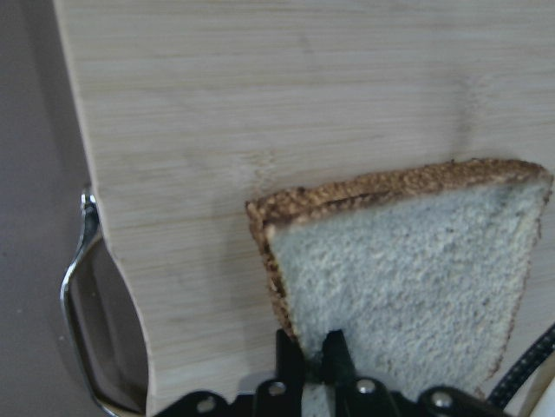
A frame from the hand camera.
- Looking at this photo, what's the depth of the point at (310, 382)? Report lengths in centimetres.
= 14.0
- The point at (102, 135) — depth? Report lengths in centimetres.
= 10.7
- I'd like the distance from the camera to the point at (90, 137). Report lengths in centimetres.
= 10.6
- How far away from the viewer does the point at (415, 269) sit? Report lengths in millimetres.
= 139
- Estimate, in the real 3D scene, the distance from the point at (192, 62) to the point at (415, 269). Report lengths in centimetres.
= 9.8
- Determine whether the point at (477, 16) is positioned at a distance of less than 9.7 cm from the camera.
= no
